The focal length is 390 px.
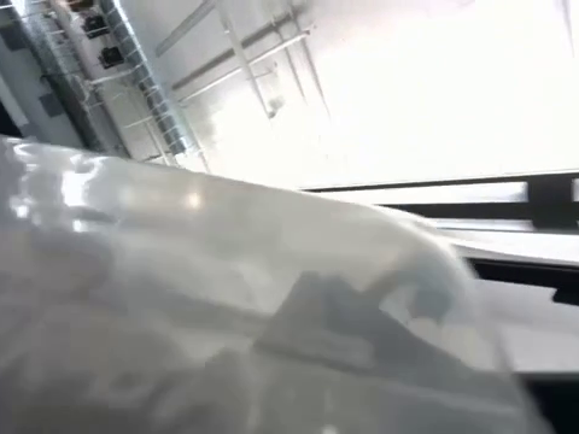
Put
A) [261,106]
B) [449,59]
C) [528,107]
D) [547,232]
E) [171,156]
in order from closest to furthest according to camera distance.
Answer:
[547,232], [528,107], [449,59], [261,106], [171,156]

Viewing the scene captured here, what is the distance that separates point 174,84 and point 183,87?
0.17 meters

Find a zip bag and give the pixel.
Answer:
(198, 300)

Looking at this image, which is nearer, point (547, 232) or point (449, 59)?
point (547, 232)

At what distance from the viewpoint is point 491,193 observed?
138.4cm

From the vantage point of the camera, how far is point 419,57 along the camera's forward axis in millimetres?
2082

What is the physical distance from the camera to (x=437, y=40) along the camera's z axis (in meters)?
1.98

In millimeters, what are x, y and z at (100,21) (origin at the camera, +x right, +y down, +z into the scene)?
(-2023, -2101, 4140)

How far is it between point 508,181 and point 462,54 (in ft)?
2.95

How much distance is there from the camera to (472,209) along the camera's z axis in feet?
4.75

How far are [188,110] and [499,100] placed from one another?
2.87m

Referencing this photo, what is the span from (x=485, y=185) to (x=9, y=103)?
471.5 centimetres

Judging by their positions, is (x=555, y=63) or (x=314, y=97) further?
(x=314, y=97)

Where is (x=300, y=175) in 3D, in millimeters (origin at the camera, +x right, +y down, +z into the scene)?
(89, -329, 3101)

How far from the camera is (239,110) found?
3.33 m

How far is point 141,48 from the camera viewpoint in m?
3.84

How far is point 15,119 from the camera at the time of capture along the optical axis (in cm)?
411.0

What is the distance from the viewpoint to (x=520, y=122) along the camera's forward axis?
6.130ft
